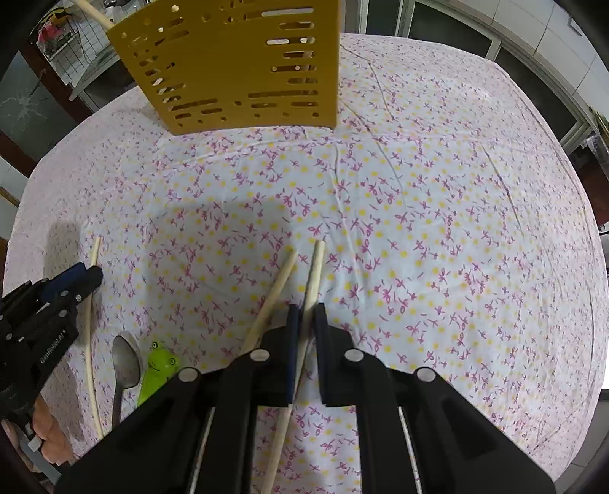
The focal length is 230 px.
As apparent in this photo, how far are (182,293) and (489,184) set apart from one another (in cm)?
23.9

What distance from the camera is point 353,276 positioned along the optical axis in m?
0.13

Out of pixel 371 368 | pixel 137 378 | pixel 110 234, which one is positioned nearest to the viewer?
pixel 371 368

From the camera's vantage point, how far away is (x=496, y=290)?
117 mm

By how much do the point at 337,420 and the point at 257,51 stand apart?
222 millimetres

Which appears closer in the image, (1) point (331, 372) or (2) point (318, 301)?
(1) point (331, 372)

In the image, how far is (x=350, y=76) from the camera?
7.16 inches

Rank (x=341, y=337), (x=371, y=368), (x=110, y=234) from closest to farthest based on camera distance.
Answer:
(x=371, y=368)
(x=341, y=337)
(x=110, y=234)

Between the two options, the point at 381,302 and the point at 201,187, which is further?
the point at 201,187

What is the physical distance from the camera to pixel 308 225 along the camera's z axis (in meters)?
0.14

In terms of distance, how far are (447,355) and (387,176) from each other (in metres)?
0.12

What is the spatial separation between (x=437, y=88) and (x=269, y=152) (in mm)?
195

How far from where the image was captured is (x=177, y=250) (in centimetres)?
14.2

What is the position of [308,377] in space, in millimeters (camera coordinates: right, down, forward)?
(2, 70, 115)

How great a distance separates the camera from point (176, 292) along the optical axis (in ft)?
0.44

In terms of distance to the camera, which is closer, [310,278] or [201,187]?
[310,278]

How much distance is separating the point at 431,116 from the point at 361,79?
0.08m

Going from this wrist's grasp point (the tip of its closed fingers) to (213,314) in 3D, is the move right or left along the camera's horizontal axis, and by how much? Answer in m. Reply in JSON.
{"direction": "left", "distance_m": 0.056}

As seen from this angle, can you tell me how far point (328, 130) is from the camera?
16.2 centimetres

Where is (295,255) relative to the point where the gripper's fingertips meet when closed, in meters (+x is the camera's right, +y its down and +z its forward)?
(-0.006, -0.034, 0.006)

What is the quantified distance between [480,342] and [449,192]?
105 millimetres

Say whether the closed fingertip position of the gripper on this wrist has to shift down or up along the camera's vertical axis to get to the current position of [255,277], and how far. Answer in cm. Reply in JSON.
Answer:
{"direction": "up", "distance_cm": 2.1}

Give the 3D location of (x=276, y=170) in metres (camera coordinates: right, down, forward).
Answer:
(-0.019, -0.055, 0.154)

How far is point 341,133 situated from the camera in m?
0.16

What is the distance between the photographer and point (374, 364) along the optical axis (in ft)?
0.22

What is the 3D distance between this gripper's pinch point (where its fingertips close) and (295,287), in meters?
0.02

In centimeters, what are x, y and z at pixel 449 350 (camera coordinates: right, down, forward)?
(8.7, 6.0, 11.1)
